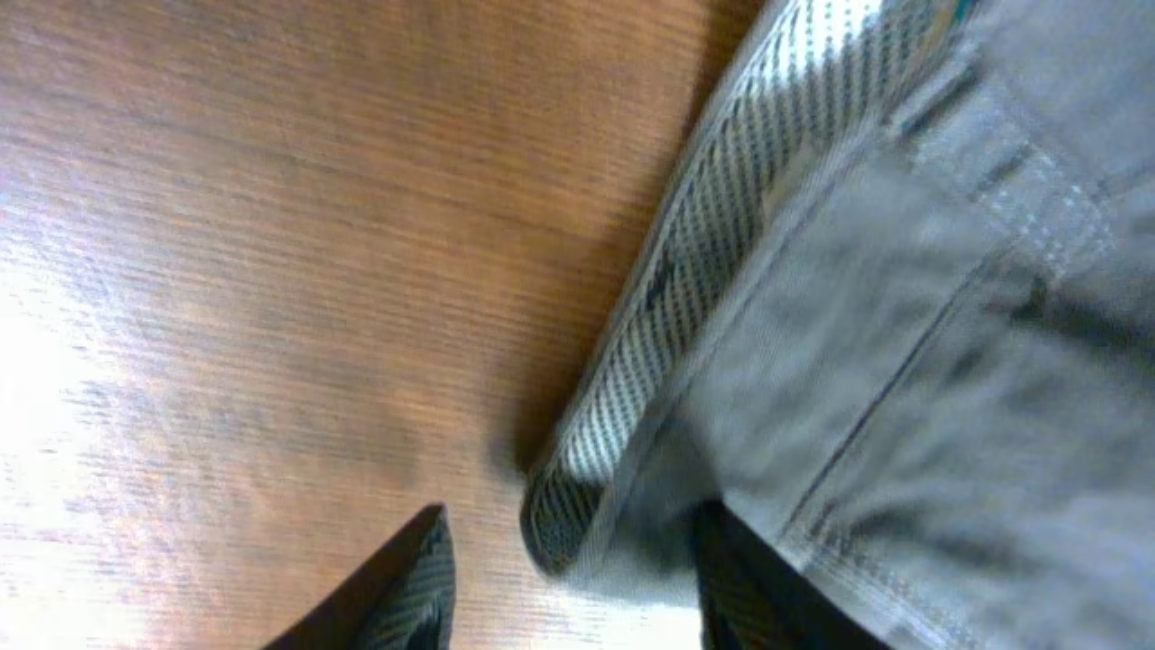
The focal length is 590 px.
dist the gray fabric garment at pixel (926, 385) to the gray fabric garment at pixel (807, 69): 5.8 centimeters
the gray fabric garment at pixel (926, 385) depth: 10.2 centimeters
